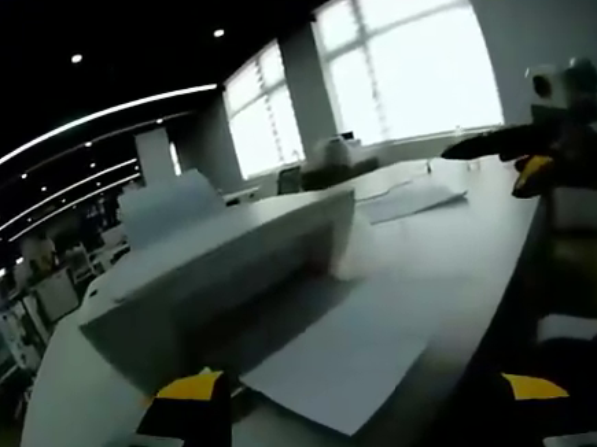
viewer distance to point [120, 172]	526.9 centimeters
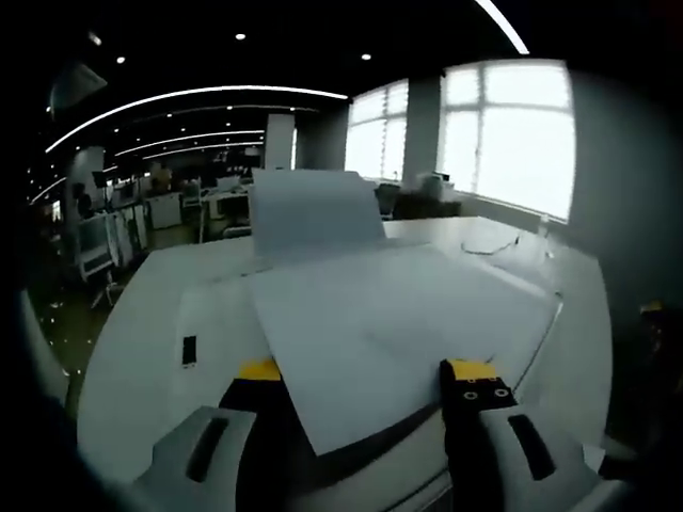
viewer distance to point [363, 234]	37.4 centimeters
